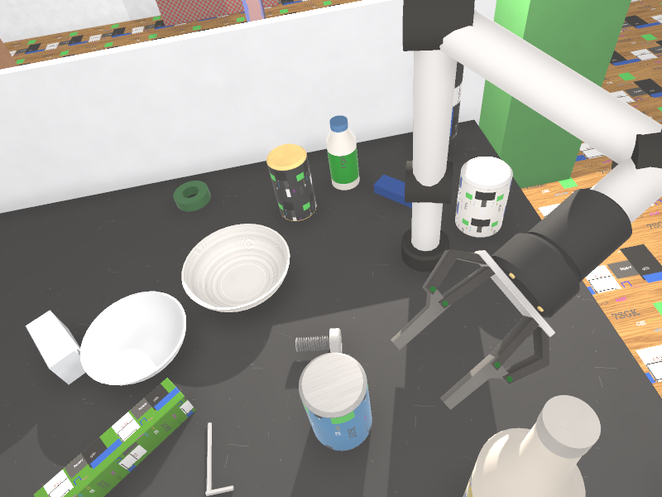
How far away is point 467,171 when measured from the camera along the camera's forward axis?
2.269ft

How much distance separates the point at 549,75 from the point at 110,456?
602 millimetres

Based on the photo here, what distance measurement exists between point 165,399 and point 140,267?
288 mm

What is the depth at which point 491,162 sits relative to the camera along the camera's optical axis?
697mm

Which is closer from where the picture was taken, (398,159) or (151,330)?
(151,330)

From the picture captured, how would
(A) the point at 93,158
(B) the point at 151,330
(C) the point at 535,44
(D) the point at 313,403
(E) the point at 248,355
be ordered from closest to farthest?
(D) the point at 313,403
(E) the point at 248,355
(B) the point at 151,330
(A) the point at 93,158
(C) the point at 535,44

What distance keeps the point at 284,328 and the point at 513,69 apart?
44.8 centimetres

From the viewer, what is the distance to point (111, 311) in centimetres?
68.8

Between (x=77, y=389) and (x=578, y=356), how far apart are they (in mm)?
677

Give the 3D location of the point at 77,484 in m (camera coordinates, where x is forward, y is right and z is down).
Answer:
(0.522, -0.284, 0.265)

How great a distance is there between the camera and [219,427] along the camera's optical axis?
59.3 centimetres

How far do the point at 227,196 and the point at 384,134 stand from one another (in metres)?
0.34

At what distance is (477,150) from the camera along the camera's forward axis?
89.1 centimetres

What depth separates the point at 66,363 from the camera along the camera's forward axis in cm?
63.5

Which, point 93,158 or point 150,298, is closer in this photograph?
point 150,298

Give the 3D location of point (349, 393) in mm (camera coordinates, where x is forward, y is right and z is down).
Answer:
(486, 19, 151)

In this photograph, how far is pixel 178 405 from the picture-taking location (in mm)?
578

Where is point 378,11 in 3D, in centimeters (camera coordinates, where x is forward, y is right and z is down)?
(76.5, 7.8, -38.9)

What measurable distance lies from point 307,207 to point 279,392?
0.32 meters

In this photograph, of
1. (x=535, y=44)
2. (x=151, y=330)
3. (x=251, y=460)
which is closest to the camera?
(x=251, y=460)

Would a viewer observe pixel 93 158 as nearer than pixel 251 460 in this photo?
No

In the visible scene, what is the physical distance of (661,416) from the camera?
54.0 cm

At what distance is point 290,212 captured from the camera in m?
0.80
